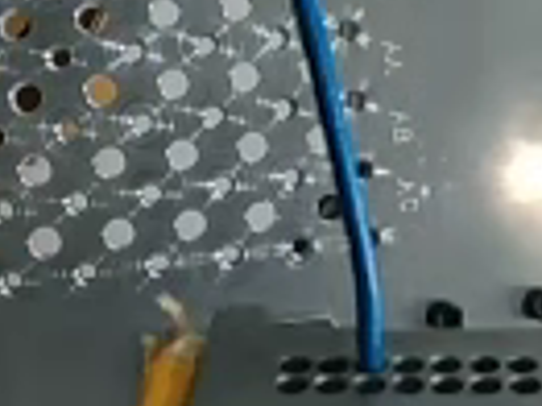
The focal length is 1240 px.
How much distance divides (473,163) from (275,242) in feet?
0.202

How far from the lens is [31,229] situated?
349mm

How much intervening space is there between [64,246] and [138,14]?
0.067 m

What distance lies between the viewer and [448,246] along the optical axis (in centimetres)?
35.7

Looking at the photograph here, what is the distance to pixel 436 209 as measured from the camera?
1.168 ft

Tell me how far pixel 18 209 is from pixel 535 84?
0.150 m

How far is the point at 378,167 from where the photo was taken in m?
0.354

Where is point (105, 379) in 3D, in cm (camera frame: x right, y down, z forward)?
(-4.6, 4.9, 35.2)

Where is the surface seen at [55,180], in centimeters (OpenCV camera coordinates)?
(-5.9, -0.6, 34.8)

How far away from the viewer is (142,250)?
1.151 feet

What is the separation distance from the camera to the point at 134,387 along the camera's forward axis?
1.157ft

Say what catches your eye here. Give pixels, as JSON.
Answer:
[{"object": "cable", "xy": [316, 26]}]

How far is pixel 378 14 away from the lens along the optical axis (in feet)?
1.154

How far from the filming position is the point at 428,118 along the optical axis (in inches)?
13.95
